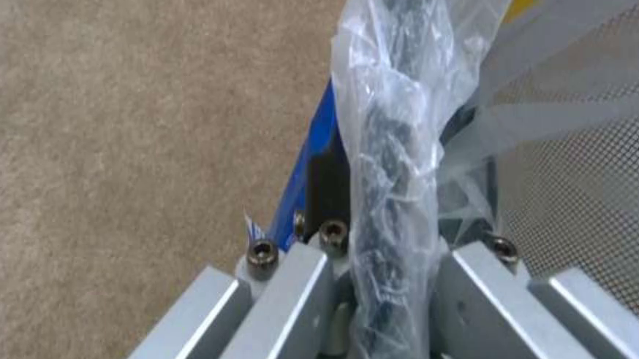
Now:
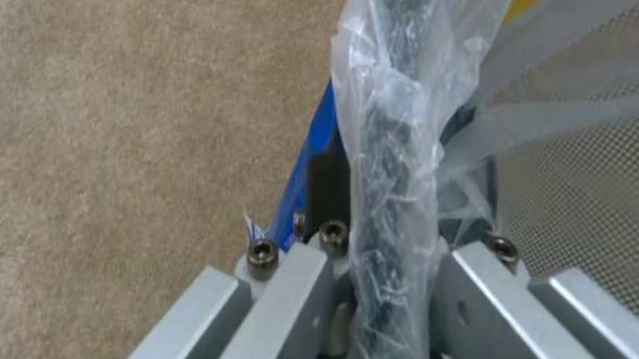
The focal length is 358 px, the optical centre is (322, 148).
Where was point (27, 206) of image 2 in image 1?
[44, 161]
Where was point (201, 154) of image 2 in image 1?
[214, 123]
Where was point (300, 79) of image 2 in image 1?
[310, 60]
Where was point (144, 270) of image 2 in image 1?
[158, 228]
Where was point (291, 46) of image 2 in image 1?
[301, 28]
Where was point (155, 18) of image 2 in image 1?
out of view
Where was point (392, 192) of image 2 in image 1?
moved
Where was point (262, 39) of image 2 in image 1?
[273, 19]
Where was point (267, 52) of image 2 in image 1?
[279, 32]
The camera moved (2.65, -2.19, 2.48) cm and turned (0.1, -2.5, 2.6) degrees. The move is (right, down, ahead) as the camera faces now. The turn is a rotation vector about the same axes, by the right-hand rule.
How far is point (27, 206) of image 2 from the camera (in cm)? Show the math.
Same point in image 1: (44, 161)
Lens distortion: small, but non-square pixels can throw off triangulation
Depth ≈ 37.8 cm
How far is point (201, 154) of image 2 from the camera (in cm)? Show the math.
Same point in image 1: (214, 123)
Lens distortion: small
Corrected for the turn = (214, 123) rotated by (-0.1, 2.5, -2.6) degrees = (230, 128)
Parallax in x = 230 - 201 = 29 px
Pixels from centre = 230 - 322 = -92 px
Depth = (focal length * move right - pixels from centre * move ahead) / parallax = (358 * 2.65 - (-92) * 2.48) / 29 = (948.7 - (-228.16)) / 29 = 1176.86 / 29 = 40.6 cm
